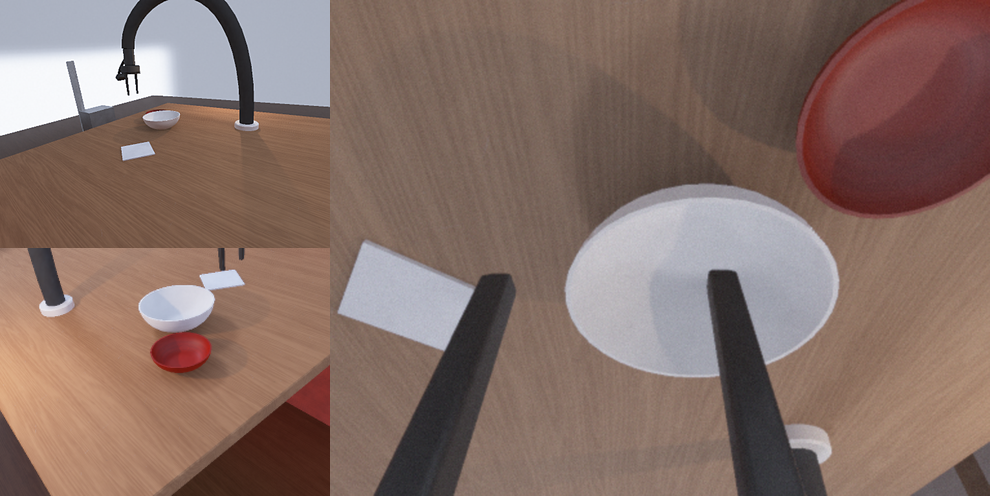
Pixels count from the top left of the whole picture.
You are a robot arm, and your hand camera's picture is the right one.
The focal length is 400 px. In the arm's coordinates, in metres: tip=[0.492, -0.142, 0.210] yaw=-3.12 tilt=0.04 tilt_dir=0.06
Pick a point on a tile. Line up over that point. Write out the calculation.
Tile: at (404, 296)
Spot straight below the gripper: (641, 69)
Gap right in the picture ≈ -0.199 m
Gap up in the picture ≈ -0.181 m
Picture right, in the arm's axes = (cos(yaw), sin(yaw)) = (cos(-3.12), sin(-3.12)) = (-1.000, -0.022)
Picture up, in the arm's axes = (-sin(yaw), cos(yaw)) = (0.022, -1.000)
Move = gap right × picture right + gap up × picture up = -0.199 × (-1.000, -0.022) + (-0.181) × (0.022, -1.000) = (0.195, 0.185) m
New position = tip + move = (0.492, -0.142) + (0.195, 0.185) = (0.687, 0.043) m
Length of the move = √(0.195² + 0.185²) = 0.269 m
Lined up to begin with (within 0.02 m)? 0.269 ≥ 0.02, so no
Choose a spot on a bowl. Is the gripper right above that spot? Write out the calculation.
Bowl: at (669, 264)
Spot straight below the gripper: (641, 69)
Gap right in the picture ≈ 0.018 m
Gap up in the picture ≈ -0.138 m
Picture right, in the arm's axes = (cos(yaw), sin(yaw)) = (cos(-3.12), sin(-3.12)) = (-1.000, -0.022)
Picture up, in the arm's axes = (-sin(yaw), cos(yaw)) = (0.022, -1.000)
Move = gap right × picture right + gap up × picture up = 0.018 × (-1.000, -0.022) + (-0.138) × (0.022, -1.000) = (-0.021, 0.138) m
New position = tip + move = (0.492, -0.142) + (-0.021, 0.138) = (0.471, -0.004) m
Length of the move = √((-0.021)² + 0.138²) = 0.140 m
Lined up (within 0.02 m)? 0.140 ≥ 0.02, so no
